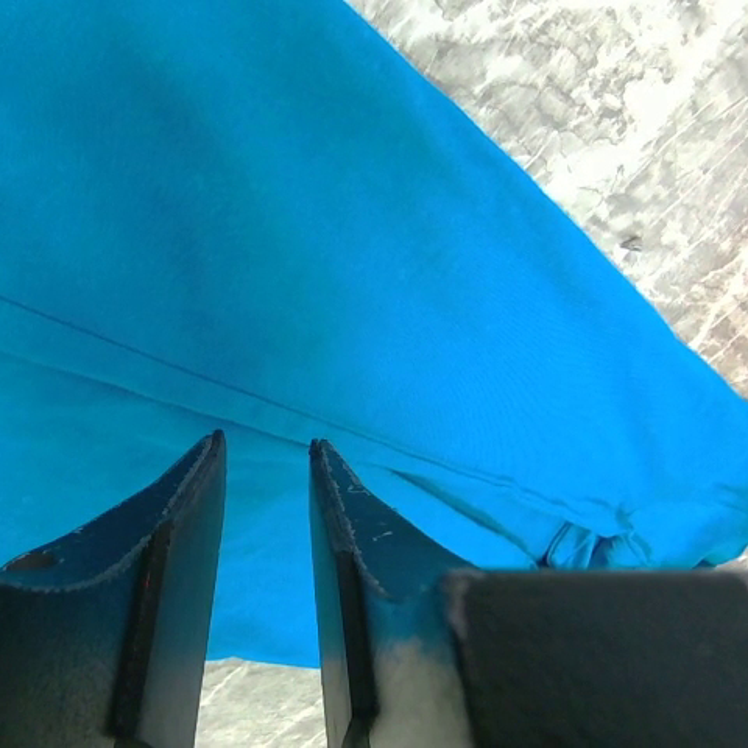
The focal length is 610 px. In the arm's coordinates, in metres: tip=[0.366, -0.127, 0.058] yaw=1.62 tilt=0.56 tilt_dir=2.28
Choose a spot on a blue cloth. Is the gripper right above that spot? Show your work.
Blue cloth: pixel (103, 232)
Where the gripper would land: (205, 365)
Offset right in the picture ≈ -0.024 m
Offset up in the picture ≈ 0.044 m
Picture right, in the arm's axes = (cos(yaw), sin(yaw)) = (cos(1.62), sin(1.62)) = (-0.049, 0.999)
Picture up, in the arm's axes = (-sin(yaw), cos(yaw)) = (-0.999, -0.049)
Move = offset right * picture right + offset up * picture up = -0.024 * (-0.049, 0.999) + 0.044 * (-0.999, -0.049) = (-0.043, -0.026) m
Target = tip + move = (0.366, -0.127) + (-0.043, -0.026) = (0.323, -0.153) m
Length of the move = sqrt((-0.043)^2 + (-0.026)^2) = 0.050 m
Lined up (within 0.02 m)? 0.050 >= 0.02, so no
